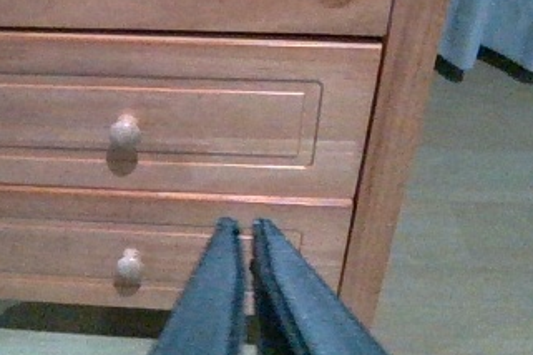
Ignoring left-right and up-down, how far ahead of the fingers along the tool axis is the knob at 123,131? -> 37.3 centimeters
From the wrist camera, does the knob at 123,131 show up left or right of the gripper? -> left
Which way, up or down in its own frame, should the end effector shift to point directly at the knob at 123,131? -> down
